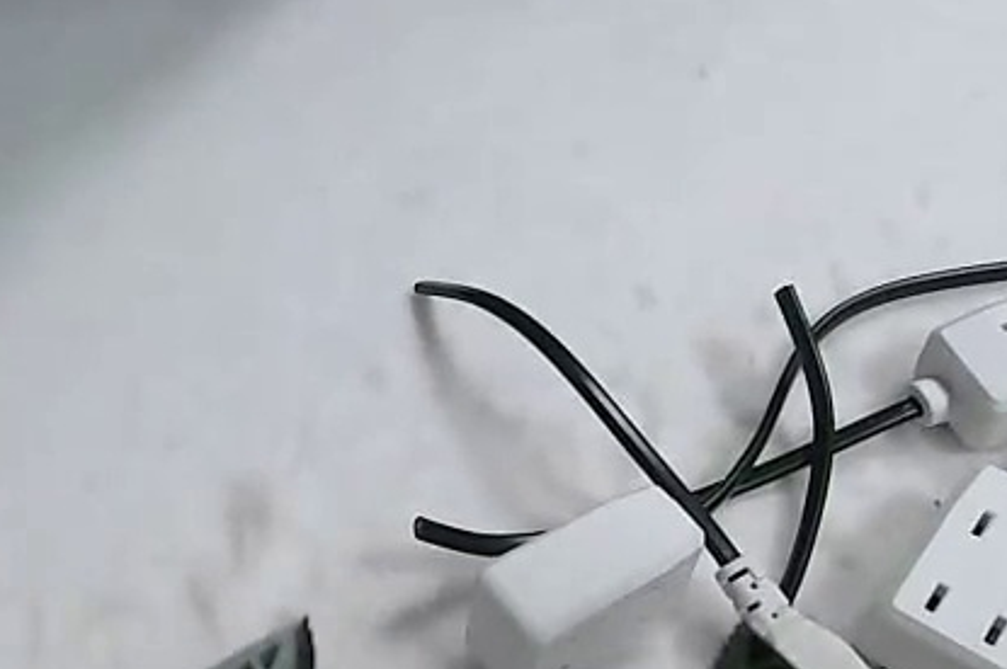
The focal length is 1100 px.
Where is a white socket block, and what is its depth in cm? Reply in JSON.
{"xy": [566, 602], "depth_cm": 19.5}
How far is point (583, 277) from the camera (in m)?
0.268
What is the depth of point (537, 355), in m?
0.258
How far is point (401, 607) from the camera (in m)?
0.229
